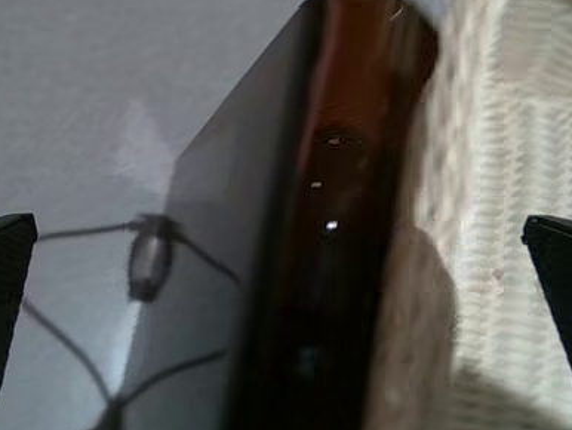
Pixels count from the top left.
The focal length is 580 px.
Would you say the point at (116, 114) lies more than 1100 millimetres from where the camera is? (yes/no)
no

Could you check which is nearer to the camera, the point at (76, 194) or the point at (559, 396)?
It's the point at (559, 396).

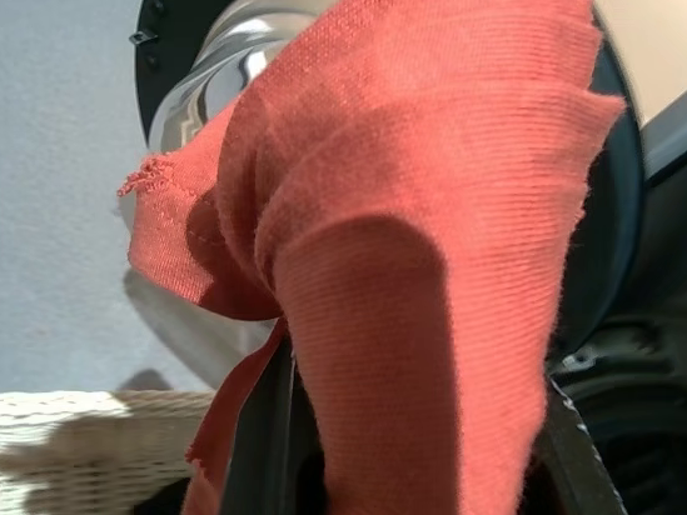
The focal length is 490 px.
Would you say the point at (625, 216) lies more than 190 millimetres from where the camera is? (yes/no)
yes

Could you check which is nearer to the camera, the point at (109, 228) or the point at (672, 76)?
It's the point at (672, 76).

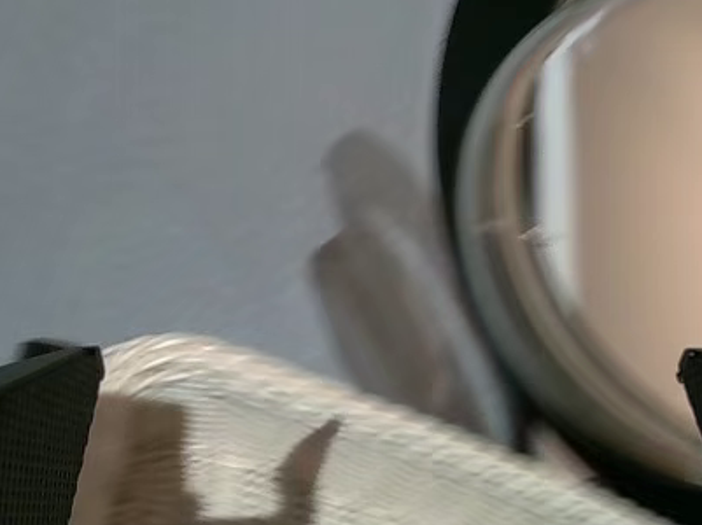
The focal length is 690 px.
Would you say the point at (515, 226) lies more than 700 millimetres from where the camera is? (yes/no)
no

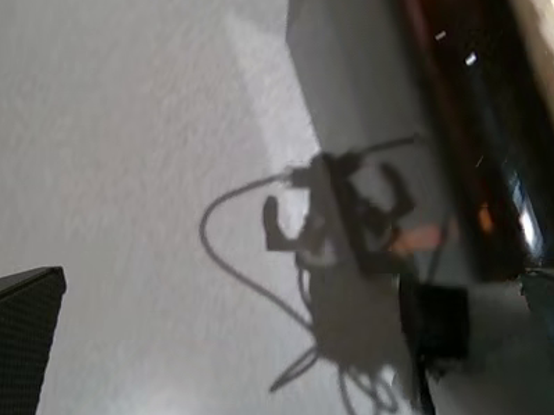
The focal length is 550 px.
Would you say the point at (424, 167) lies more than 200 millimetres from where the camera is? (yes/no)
yes

